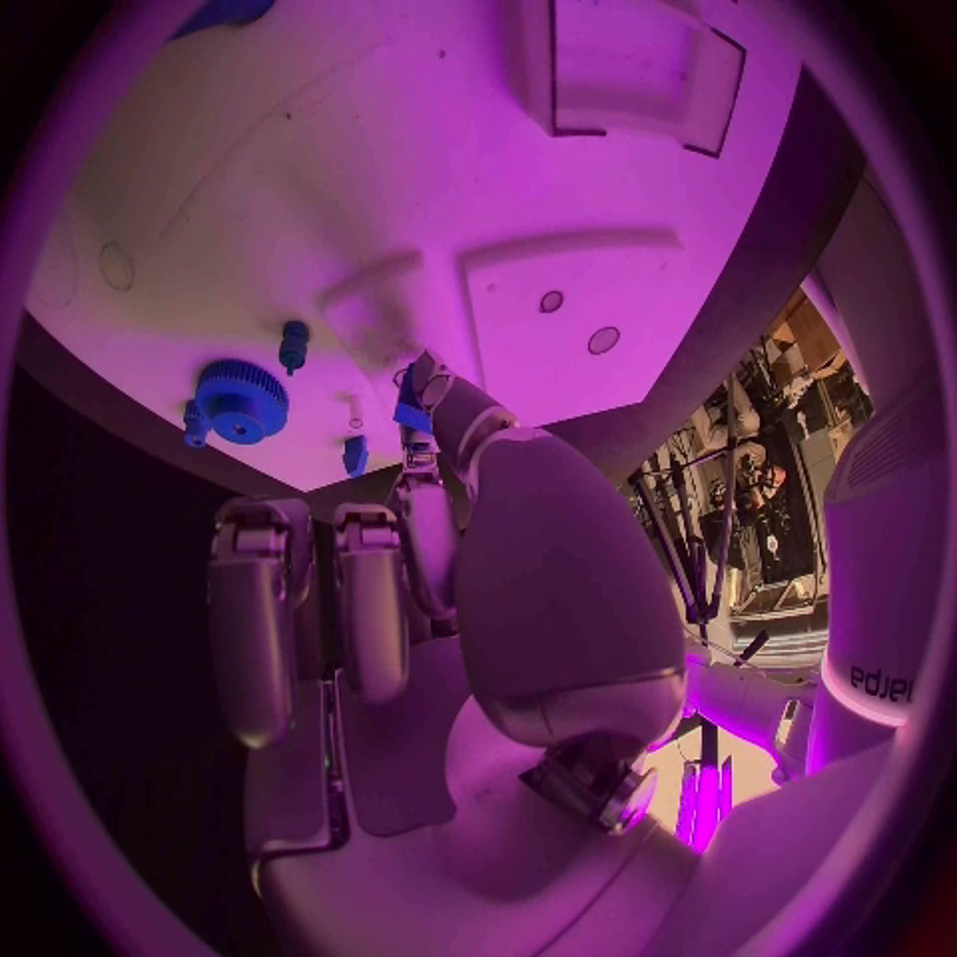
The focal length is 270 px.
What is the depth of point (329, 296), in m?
0.101
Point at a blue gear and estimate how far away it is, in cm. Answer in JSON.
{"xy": [240, 399], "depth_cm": 11.8}
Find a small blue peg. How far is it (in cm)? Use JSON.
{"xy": [294, 343], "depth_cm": 10.6}
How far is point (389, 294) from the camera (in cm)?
10.3
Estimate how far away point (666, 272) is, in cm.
10.4
